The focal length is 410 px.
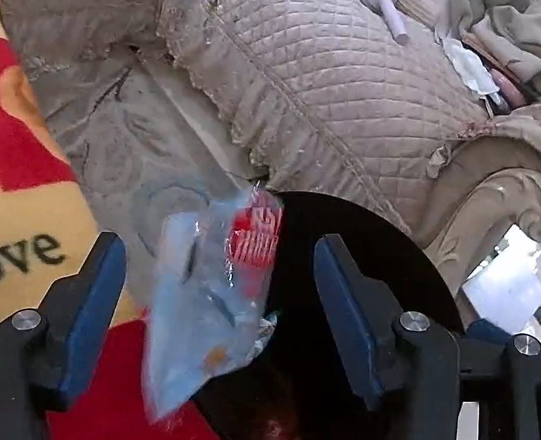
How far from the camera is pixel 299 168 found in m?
0.799

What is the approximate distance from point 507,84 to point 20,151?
900mm

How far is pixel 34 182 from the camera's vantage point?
7.40 inches

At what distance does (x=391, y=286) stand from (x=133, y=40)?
102.2 centimetres

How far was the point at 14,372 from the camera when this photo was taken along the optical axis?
0.063m

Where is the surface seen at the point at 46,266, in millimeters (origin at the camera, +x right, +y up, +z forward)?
(-102, -25, 167)

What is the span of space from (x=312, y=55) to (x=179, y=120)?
0.421 m

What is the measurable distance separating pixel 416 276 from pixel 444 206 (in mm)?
389

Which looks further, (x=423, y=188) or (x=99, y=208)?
(x=99, y=208)

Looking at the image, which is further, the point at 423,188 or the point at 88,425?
the point at 423,188

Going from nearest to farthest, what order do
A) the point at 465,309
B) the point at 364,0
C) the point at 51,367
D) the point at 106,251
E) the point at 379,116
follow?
1. the point at 51,367
2. the point at 106,251
3. the point at 379,116
4. the point at 465,309
5. the point at 364,0

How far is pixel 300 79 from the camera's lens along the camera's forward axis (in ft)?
2.431

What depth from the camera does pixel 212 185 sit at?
90.1 cm

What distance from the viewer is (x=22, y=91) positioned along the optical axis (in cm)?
22.2

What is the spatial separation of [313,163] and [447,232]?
28.5 cm

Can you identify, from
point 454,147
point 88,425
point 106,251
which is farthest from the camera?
point 454,147

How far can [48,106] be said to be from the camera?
84.6cm

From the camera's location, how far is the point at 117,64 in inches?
40.10

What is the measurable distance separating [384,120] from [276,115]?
250mm

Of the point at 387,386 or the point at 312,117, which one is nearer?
the point at 387,386

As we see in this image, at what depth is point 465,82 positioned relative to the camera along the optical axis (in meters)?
0.764

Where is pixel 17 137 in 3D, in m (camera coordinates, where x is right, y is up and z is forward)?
(-0.145, 0.043, 0.198)

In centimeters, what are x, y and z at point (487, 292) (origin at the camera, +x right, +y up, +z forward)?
(45.3, -16.7, 75.6)
